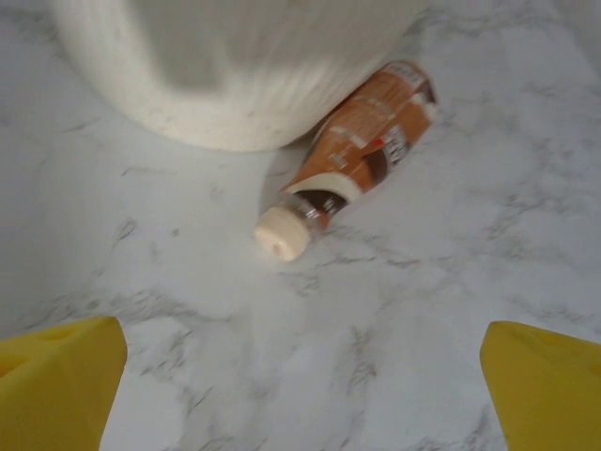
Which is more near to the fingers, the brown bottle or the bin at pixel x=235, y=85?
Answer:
bin
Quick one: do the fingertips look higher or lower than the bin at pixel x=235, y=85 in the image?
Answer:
lower
